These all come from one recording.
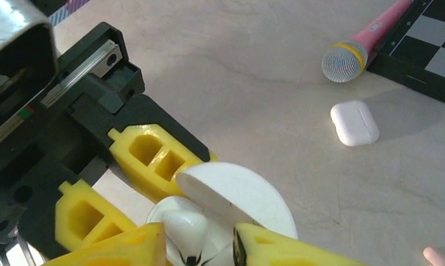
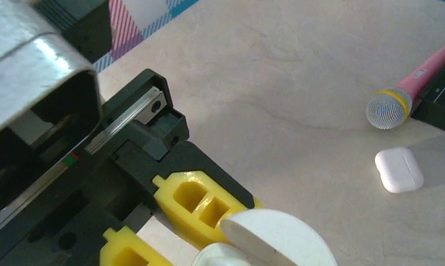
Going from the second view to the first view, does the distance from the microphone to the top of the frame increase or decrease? Decrease.
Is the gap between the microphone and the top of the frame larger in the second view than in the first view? Yes.
